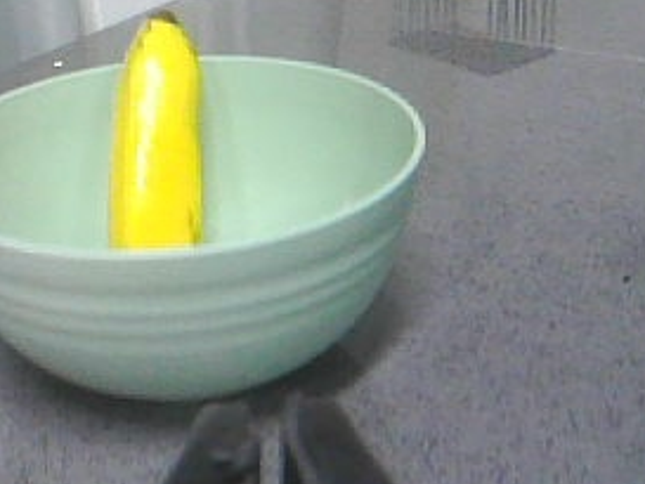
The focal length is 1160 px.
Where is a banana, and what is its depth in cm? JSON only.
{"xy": [157, 138], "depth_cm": 49.8}
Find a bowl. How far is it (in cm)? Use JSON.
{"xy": [310, 145], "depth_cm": 52.0}
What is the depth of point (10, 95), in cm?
50.5
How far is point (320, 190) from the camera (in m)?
0.515
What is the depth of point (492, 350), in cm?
48.8
